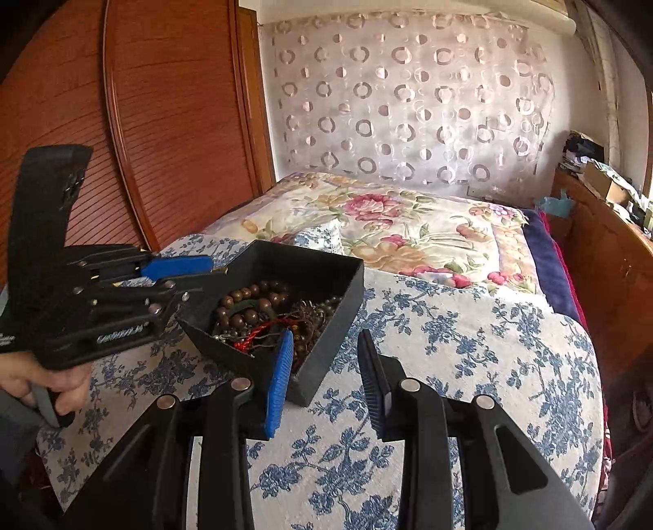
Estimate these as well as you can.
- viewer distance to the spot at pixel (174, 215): 90 cm
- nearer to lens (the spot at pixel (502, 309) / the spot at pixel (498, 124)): the spot at pixel (502, 309)
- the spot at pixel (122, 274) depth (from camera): 14 cm
